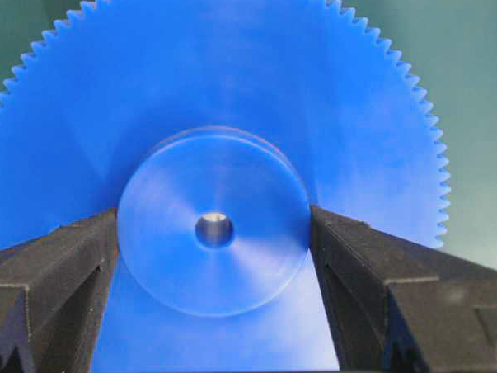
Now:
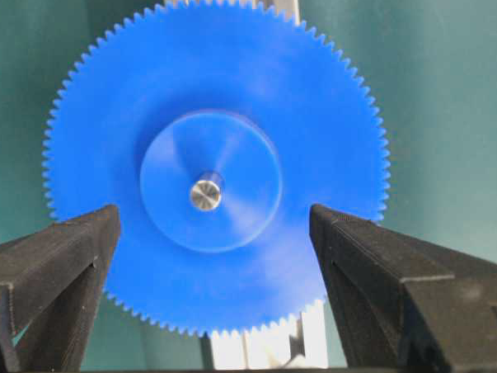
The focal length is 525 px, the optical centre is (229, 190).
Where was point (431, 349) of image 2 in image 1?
on the gripper
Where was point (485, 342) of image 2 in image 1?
on the gripper
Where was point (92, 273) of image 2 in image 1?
on the gripper
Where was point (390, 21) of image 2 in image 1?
out of view
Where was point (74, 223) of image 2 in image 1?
on the gripper
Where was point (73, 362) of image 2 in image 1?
on the gripper
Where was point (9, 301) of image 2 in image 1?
on the gripper
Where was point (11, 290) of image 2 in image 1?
on the gripper
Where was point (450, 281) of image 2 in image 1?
on the gripper
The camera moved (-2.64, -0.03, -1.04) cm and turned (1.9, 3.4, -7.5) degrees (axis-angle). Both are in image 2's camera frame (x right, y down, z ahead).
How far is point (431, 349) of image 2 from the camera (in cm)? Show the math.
Match in image 1: it moves with the camera, so can't triangulate
Depth by eye ≈ 8.8 cm
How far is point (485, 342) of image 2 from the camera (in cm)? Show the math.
Match in image 1: it moves with the camera, so can't triangulate
Depth by eye ≈ 8.8 cm
